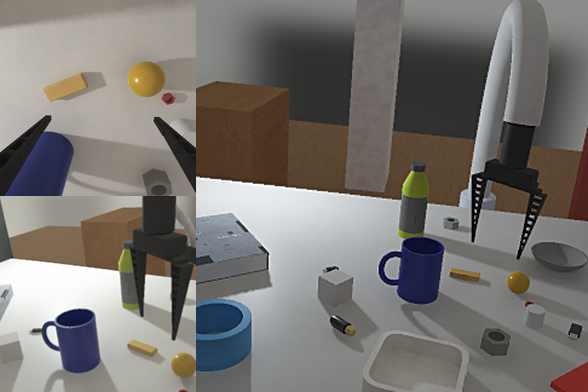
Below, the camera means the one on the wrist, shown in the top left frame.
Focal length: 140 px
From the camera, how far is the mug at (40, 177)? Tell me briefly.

About 14.6 cm.

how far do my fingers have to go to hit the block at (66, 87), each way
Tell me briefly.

Approximately 4.5 cm to the left, 0.5 cm up and 6.3 cm forward.

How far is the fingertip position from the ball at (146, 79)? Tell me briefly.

About 5.9 cm.

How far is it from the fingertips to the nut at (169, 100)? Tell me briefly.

Looks like 11.2 cm.

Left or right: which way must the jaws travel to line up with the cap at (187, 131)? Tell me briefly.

Right, that's it.

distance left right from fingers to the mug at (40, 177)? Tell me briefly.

Roughly 6.5 cm to the left for the mug at (40, 177).

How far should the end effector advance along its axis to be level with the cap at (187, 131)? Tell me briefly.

It's 4.5 cm.

